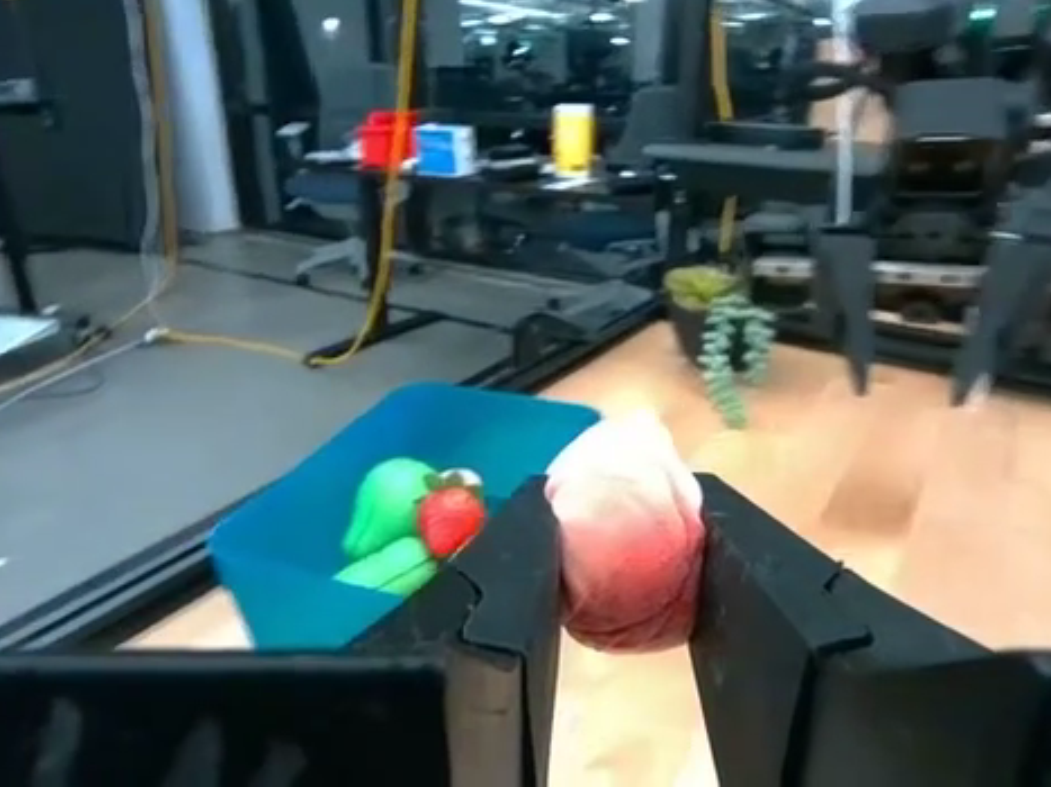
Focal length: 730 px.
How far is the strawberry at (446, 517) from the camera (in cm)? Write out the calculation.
Real span ≈ 3.2 cm
Opposite edges: (422, 534), (478, 497)
Span in the image = √((478 − 422)² + (534 − 497)²) = 67 px
Distance = focal length × real span / span in the image = 730 × 3.2 / 67 = 34.9 cm
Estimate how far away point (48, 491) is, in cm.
198.3
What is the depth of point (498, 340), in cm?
311.9
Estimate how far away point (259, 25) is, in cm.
419.4
